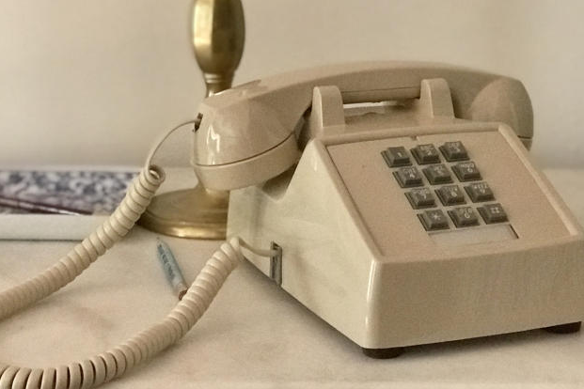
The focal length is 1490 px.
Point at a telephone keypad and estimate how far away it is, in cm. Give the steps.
Position in the image: (445, 186)
Endpoints: (386, 148), (503, 223)
Apparent span = √((503 - 386)² + (223 - 148)²) = 139 px
Real span ≈ 7.6 cm
Distance = focal length · real span / apparent span = 1490 · 7.6 / 139 = 81.5 cm
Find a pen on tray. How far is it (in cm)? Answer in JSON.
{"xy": [4, 200], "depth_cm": 101.2}
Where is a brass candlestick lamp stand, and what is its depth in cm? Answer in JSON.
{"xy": [210, 31], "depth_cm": 95.1}
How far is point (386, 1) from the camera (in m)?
1.138
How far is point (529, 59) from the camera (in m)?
1.155
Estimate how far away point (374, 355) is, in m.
0.766
